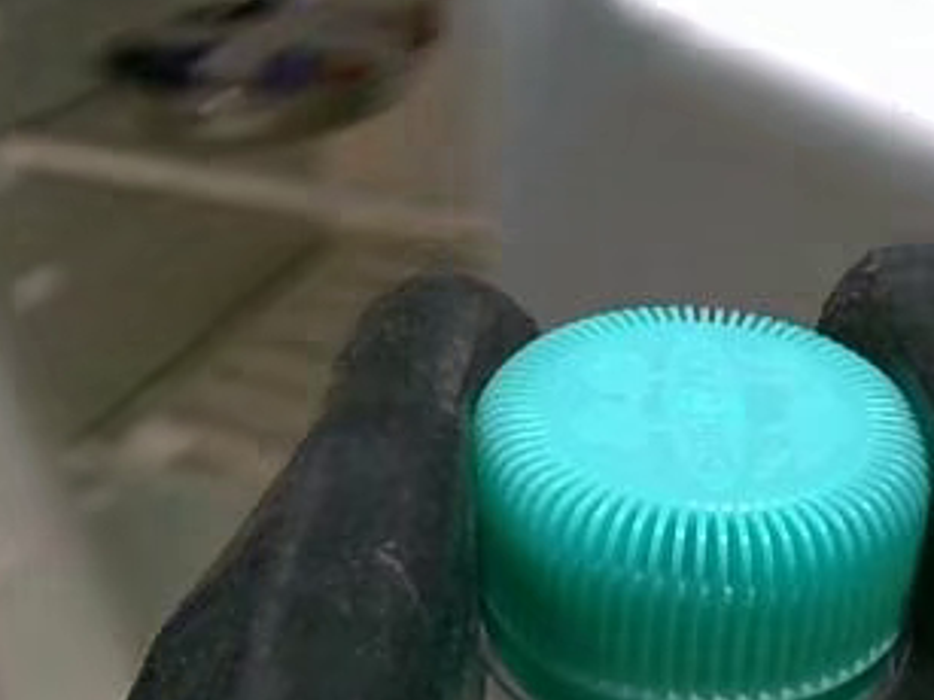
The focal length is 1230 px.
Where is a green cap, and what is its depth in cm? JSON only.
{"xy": [704, 482], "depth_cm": 7.1}
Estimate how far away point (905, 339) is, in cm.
8.5
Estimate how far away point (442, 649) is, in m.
0.062
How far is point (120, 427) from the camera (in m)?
0.667
